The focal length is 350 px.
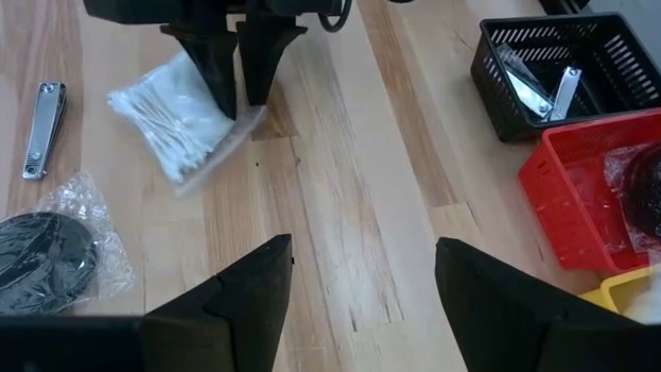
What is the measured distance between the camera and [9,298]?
0.704 feet

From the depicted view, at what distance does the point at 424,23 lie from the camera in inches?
14.65

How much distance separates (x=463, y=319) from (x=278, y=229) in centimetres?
19.3

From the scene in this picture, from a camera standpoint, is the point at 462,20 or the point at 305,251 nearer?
the point at 305,251

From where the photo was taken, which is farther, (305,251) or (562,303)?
(305,251)

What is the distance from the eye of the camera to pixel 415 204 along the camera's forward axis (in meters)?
0.287

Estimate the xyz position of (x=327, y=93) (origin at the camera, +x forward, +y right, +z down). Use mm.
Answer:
(320, -3, -86)

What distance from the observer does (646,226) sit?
274 mm

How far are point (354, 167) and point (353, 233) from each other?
0.057m

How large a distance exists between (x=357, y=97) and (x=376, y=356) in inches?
8.58

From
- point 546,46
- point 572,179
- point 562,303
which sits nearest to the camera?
point 562,303

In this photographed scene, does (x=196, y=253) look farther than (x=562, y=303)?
Yes

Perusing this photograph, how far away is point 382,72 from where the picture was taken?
13.32 inches

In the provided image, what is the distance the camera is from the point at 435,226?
0.925 feet

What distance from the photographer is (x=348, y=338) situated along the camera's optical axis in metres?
0.241

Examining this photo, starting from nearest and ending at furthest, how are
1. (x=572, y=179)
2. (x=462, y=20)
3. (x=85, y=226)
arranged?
(x=85, y=226) < (x=572, y=179) < (x=462, y=20)

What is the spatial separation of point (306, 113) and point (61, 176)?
0.646 ft

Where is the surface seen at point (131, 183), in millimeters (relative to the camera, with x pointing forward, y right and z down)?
(264, -153, -2)

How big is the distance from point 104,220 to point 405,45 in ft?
1.031

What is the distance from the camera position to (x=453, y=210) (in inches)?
11.40

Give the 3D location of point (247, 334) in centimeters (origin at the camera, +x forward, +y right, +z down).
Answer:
(6.7, -1.6, 2.9)

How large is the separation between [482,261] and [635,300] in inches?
9.00

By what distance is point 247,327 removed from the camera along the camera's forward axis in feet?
0.220
